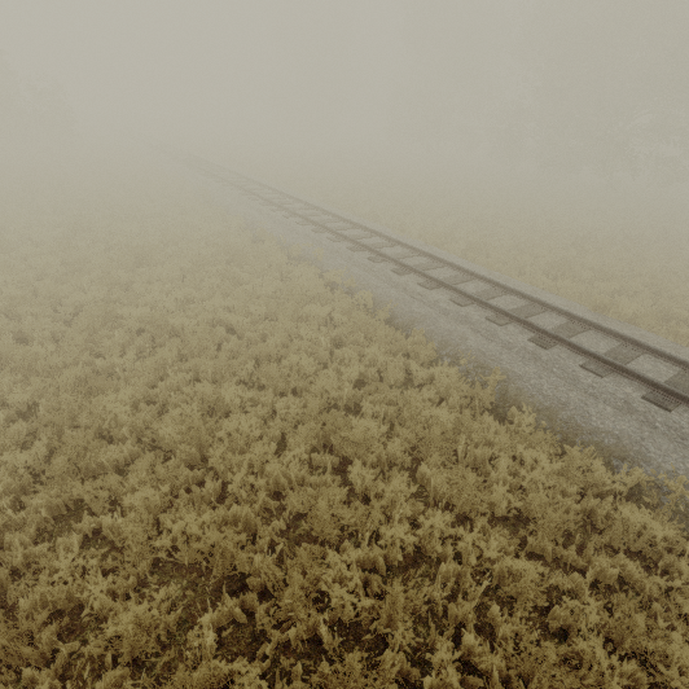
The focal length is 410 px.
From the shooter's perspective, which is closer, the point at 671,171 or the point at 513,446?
the point at 513,446

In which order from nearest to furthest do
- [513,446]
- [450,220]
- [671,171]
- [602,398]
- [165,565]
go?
[165,565], [513,446], [602,398], [450,220], [671,171]

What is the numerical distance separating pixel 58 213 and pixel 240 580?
59.2 ft

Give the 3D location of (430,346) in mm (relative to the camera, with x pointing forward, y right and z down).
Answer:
(9158, 1905, 24)

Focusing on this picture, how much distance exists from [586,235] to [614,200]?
14660 mm

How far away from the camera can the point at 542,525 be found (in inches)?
229

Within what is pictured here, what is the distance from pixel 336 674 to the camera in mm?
3986

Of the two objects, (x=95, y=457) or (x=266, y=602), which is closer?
(x=266, y=602)

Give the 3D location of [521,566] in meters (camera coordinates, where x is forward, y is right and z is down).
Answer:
(5.09, 2.12, 2.64)

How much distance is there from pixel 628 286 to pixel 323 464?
12.9 m

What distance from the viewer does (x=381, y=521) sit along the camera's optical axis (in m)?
5.97

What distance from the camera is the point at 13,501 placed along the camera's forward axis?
560cm

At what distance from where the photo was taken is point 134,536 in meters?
5.02

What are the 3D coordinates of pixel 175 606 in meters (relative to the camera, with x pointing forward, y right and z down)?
(4.83, -1.90, 2.93)

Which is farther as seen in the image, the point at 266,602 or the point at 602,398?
the point at 602,398

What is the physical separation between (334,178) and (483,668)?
2897 cm

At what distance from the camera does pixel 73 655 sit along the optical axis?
4.33m

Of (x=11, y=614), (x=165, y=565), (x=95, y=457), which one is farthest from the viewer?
(x=95, y=457)

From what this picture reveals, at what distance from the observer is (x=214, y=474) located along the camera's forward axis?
645 cm

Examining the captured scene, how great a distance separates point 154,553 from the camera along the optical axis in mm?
5201

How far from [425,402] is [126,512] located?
17.0 ft
